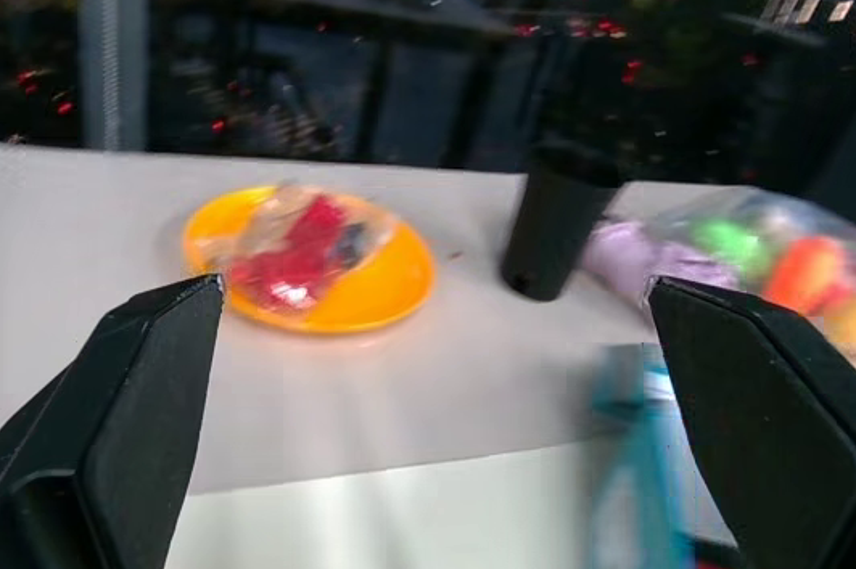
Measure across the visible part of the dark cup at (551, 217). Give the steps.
Actual span ≈ 5.6 cm
Edge pixels: (520, 200), (587, 238)
Span in pixels = √((587 − 520)² + (238 − 200)²) = 77 px
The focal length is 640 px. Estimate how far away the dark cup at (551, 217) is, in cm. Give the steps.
Distance = focal length × actual span ÷ span in pixels = 640 × 5.6 ÷ 77 = 46.5 cm
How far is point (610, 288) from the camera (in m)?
0.52
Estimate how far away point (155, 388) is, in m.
0.07
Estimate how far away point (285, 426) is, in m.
0.34
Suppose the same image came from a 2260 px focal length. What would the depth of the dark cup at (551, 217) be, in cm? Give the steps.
Distance = focal length × actual span ÷ span in pixels = 2260 × 5.6 ÷ 77 = 164.4 cm
